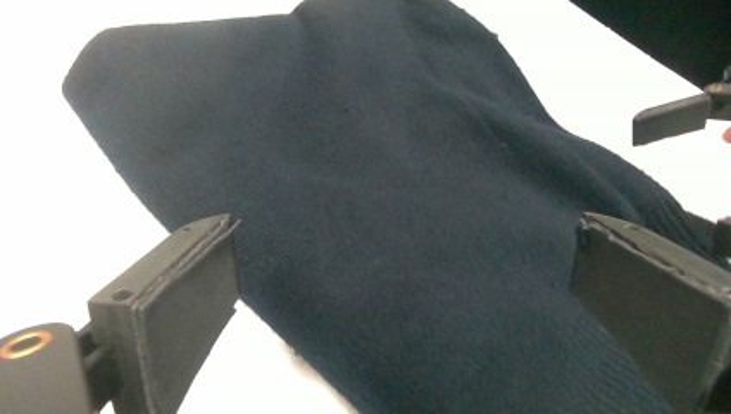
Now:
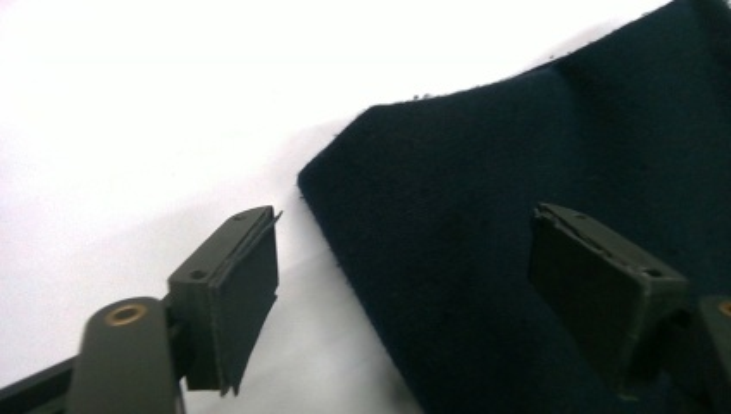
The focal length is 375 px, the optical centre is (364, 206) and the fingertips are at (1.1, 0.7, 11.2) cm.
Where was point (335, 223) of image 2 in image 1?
[105, 134]
